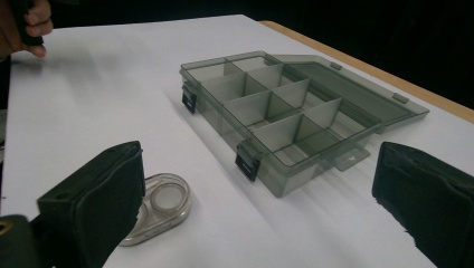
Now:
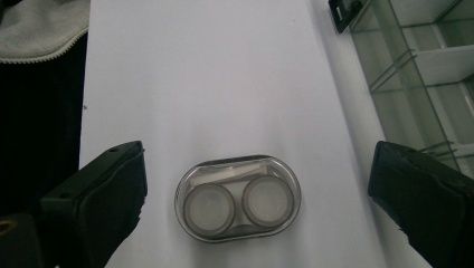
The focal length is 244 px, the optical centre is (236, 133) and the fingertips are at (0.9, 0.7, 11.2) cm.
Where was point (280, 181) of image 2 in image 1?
[173, 184]
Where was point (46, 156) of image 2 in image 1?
out of view
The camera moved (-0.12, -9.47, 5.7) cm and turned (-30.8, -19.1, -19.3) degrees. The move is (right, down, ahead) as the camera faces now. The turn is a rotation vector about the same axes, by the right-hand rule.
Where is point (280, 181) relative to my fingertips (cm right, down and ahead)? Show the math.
Match in image 1: (173, 184)
Lens distortion: small
With the camera's turn undone = (173, 184) rotated by (30.8, 19.1, 19.3) degrees = (265, 40)
Disparity in y = 40 − 181 = -141 px
Pixels from centre = 40 − 133 = -93 px
Depth = (focal length × move down − pixels from centre × move ahead) ÷ disparity = (244 × (-9.47) − (-93) × 5.7) ÷ (-141) = (-2310.68 − (-530.1)) ÷ (-141) = -1780.58 ÷ (-141) = 12.6 cm
Right of the camera = (x − centre x) × depth ÷ focal length = (280 − 236) × 12.6 ÷ 244 = 2.3 cm
Down from the camera = (y − centre y) × depth ÷ focal length = (181 − 133) × 12.6 ÷ 244 = 2.5 cm
From the fingertips = (right, down, depth) − fingertips = (2.3, 2.5, 12.6) − (0.9, 0.7, 11.2) = (1.4, 1.8, 1.4) cm
If I closed now, would that point be between the fingertips? no
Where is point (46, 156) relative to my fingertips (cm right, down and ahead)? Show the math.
Match in image 1: out of view, so can't triangulate
Estimated depth ≈ 19.7 cm
Right of the camera ≈ -15.5 cm
Down from the camera ≈ 1.9 cm
From the fingertips = (right, down, depth) − fingertips = (-15.5, 1.9, 19.7) − (0.9, 0.7, 11.2) = (-16.4, 1.2, 8.5) cm
If I closed now, would that point be between the fingertips? no
